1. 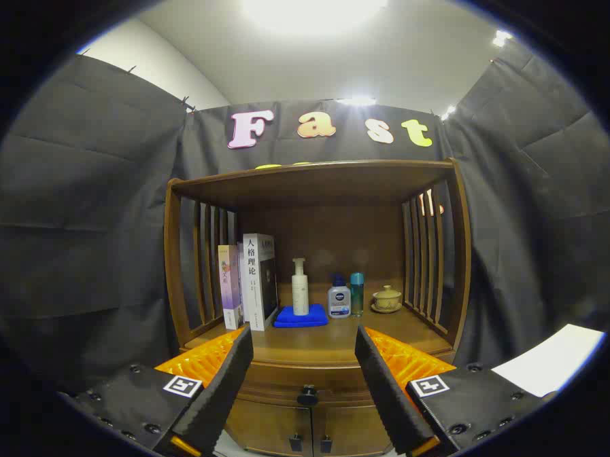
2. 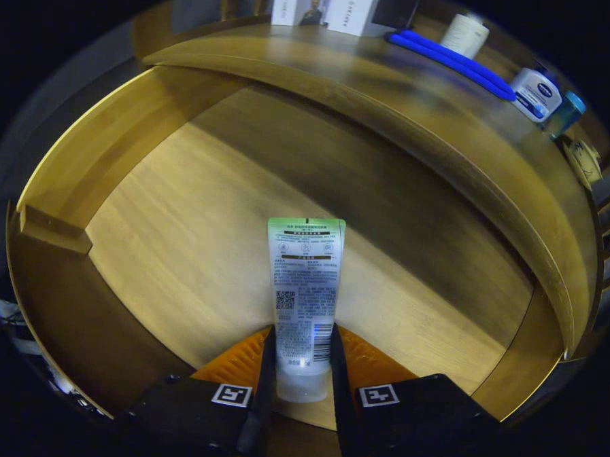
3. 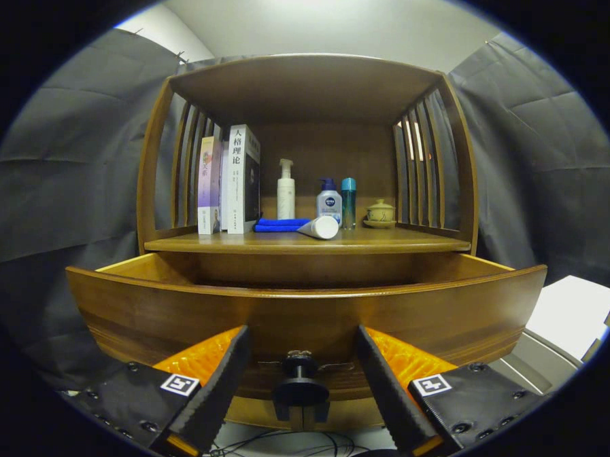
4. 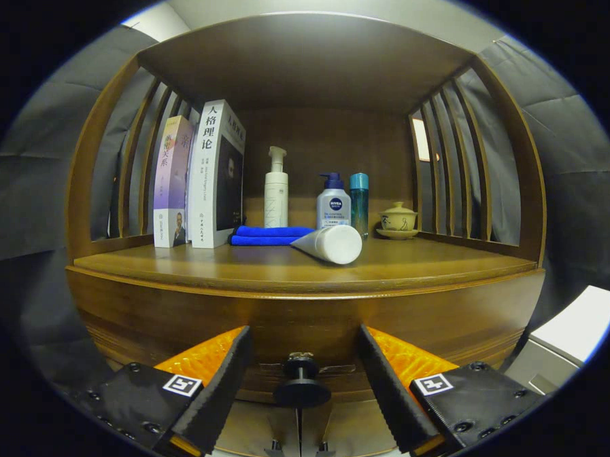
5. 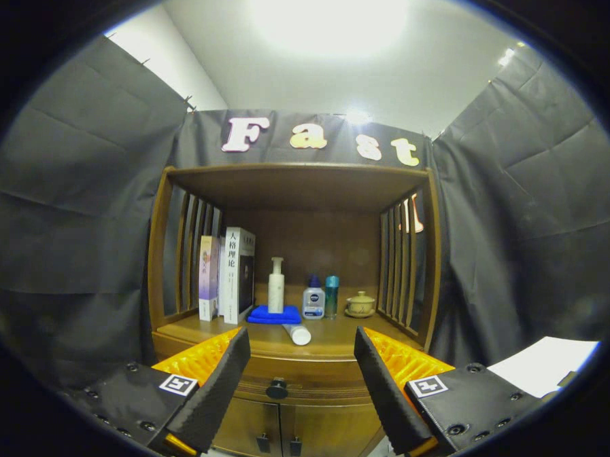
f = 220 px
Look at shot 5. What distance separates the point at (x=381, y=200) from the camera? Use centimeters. 66.3 centimetres.
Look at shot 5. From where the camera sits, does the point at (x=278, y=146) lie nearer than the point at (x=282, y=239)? No.
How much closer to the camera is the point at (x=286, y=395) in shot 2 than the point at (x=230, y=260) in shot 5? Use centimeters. 49.2 centimetres.
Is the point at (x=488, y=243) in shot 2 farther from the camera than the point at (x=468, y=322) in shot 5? No.
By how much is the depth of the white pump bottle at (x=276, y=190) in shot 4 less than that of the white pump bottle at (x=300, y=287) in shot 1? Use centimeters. 16.6 centimetres.
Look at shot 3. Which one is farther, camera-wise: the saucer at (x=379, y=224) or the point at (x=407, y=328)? The saucer at (x=379, y=224).
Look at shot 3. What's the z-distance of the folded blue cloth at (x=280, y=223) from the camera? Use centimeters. 48.7 centimetres.
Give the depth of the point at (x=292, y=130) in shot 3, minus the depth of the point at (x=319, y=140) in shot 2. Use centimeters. 41.2 centimetres.
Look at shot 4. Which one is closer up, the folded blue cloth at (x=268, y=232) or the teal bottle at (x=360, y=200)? The folded blue cloth.
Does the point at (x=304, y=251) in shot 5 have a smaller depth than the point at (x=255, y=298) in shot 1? No.
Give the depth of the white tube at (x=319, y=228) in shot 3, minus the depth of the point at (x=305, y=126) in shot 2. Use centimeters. 13.3 centimetres.
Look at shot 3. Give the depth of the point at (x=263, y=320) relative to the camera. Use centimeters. 13.3 centimetres.
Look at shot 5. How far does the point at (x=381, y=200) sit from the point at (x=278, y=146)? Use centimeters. 88.2 centimetres.
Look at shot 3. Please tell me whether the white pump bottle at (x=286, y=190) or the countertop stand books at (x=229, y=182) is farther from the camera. The white pump bottle.
